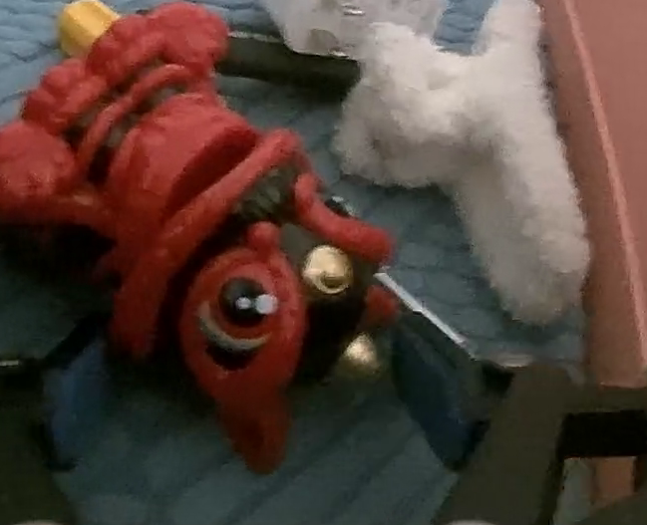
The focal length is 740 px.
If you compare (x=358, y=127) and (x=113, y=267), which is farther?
(x=358, y=127)

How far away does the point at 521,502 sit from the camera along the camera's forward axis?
0.223 ft

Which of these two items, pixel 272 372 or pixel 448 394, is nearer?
pixel 448 394

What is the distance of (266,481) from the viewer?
0.533 feet

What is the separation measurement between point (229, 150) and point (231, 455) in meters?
0.070

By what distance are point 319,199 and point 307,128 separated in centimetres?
8.4

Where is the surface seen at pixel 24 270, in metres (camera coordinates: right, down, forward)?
(-0.077, 0.003, 0.182)

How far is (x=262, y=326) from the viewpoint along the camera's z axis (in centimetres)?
13.7

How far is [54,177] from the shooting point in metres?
0.135

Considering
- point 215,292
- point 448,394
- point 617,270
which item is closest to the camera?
point 448,394

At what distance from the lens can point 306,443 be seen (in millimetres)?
169

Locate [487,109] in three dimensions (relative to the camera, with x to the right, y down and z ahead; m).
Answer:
(0.044, -0.040, 0.192)

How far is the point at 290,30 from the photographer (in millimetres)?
215

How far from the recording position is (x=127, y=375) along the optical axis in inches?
6.72

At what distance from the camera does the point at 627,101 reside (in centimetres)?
20.0

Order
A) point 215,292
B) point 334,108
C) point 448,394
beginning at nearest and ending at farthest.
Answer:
point 448,394, point 215,292, point 334,108

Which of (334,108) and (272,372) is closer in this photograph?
(272,372)

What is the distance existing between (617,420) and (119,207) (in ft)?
0.316

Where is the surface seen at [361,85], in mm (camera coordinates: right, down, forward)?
(10, -47, 195)

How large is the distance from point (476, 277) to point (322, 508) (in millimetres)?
80

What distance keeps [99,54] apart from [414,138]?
8.6 centimetres

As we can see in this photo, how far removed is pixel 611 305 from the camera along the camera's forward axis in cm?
18.5

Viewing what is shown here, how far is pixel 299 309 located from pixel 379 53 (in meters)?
0.085
